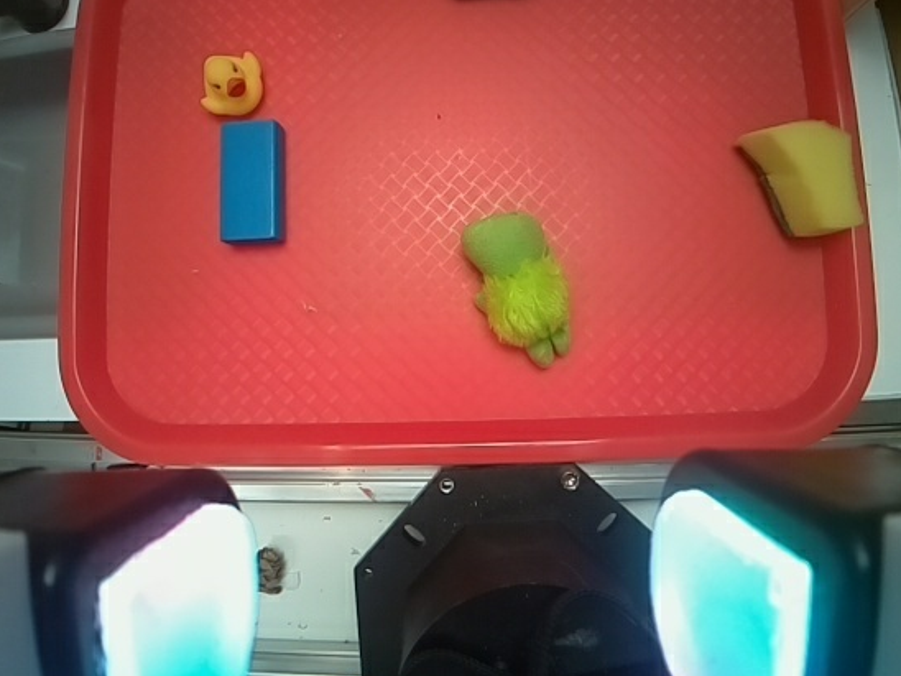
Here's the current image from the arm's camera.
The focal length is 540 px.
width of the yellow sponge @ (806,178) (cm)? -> About 4.2 centimetres.
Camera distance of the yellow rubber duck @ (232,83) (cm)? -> About 27.0 centimetres.
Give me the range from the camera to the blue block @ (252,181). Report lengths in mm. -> About 270 millimetres.
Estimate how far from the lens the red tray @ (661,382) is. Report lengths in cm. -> About 27.0 centimetres.
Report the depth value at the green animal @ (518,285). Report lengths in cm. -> About 25.3 centimetres.
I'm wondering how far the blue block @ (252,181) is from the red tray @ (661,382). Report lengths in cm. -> About 22.9 centimetres.
